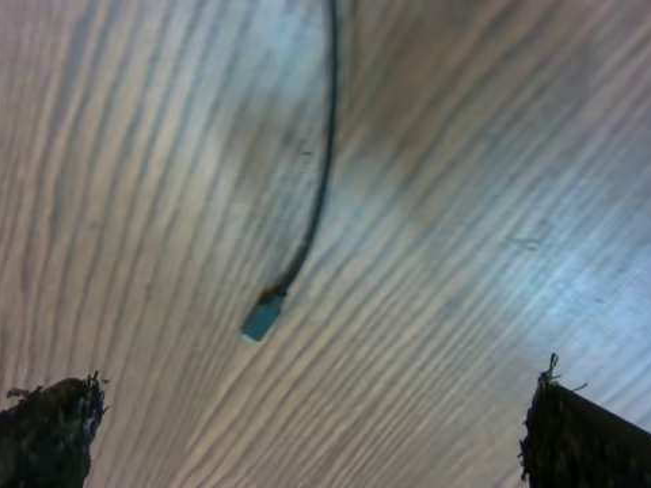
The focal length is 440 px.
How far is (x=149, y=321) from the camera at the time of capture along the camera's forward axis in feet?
0.725

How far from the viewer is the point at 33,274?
0.703ft

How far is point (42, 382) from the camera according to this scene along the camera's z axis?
245mm

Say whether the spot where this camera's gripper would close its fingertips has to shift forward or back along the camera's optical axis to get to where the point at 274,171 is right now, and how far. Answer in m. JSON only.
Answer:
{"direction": "forward", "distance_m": 0.089}

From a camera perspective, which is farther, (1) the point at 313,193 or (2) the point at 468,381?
(2) the point at 468,381

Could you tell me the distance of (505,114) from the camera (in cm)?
16.8

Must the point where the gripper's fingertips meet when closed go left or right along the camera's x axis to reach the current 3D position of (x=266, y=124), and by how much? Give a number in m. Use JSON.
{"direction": "left", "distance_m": 0.022}

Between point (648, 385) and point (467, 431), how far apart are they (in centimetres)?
9.0

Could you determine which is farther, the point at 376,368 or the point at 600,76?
the point at 376,368

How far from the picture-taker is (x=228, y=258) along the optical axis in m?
0.203

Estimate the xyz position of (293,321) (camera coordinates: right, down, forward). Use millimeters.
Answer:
(-16, 38, 215)

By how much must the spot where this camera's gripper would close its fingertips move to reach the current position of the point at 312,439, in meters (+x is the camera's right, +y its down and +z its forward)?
(-0.005, 0.076, 0.153)

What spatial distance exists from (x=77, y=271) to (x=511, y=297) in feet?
0.676

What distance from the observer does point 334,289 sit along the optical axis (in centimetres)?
20.5

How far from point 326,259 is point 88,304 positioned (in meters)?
0.124

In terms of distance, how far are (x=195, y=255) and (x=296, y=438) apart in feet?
0.400

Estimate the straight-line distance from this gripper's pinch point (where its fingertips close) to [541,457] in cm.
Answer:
4.8

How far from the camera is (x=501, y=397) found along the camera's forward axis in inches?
8.86

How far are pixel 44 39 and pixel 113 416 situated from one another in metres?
0.199

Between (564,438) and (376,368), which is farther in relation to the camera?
(376,368)

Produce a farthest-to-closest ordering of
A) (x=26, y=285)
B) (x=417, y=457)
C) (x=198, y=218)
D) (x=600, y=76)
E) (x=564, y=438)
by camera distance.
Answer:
(x=417, y=457), (x=26, y=285), (x=198, y=218), (x=600, y=76), (x=564, y=438)

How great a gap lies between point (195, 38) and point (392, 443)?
0.222 metres

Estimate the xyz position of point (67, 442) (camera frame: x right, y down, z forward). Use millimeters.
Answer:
(-49, 38, 82)

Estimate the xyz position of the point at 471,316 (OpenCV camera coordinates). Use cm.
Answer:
(6.8, 3.4, 20.6)

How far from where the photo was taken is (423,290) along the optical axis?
0.663 ft

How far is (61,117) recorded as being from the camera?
0.591ft

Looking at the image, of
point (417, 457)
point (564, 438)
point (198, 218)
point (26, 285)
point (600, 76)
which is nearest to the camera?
point (564, 438)
